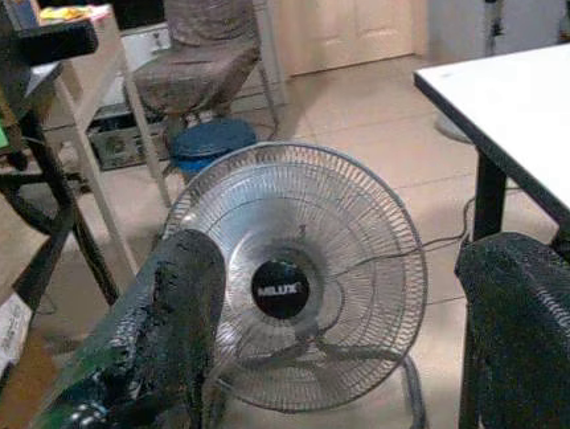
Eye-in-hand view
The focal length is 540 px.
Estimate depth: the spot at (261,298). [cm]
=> 80.2 cm
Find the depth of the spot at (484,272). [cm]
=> 9.0 cm
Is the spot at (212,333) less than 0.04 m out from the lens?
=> no
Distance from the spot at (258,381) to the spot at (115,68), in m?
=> 0.701 m
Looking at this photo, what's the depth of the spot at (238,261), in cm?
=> 84.3 cm
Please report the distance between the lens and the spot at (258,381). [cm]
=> 88.1 cm
